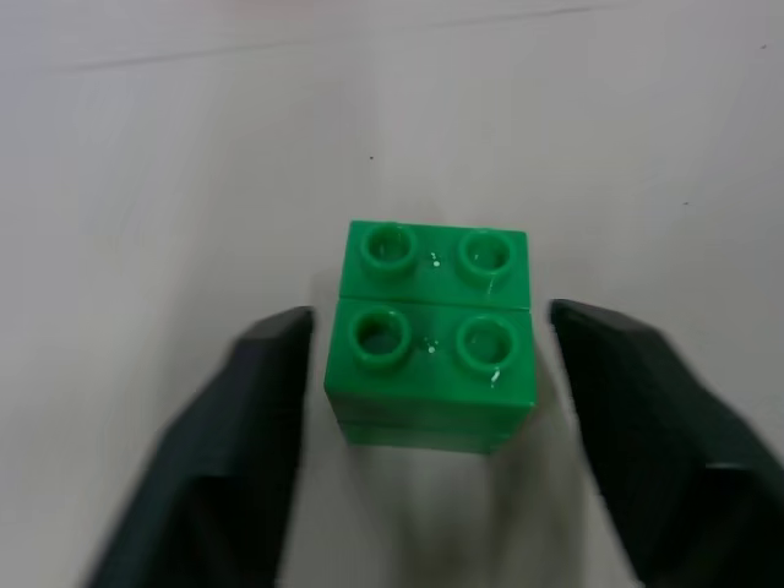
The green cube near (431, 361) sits 8.1cm from the camera.
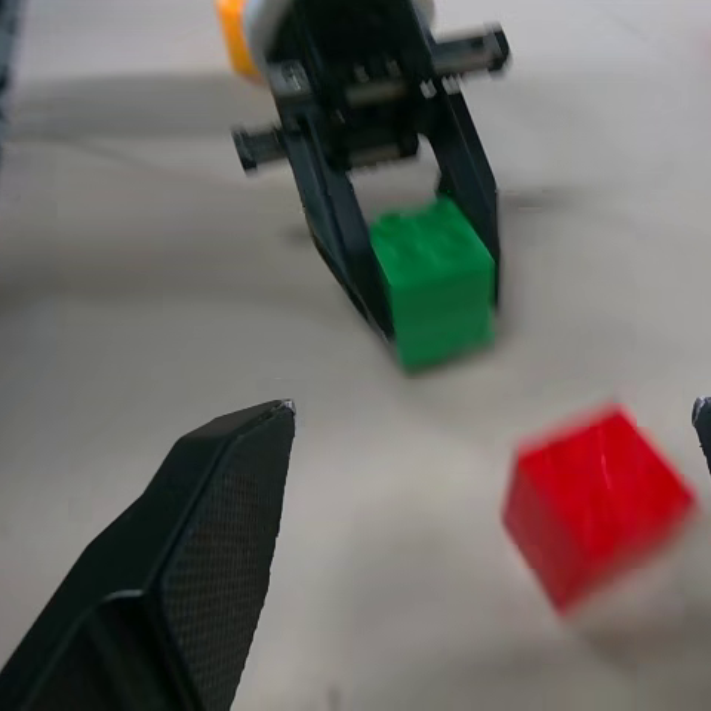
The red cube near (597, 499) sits 12.1cm from the camera.
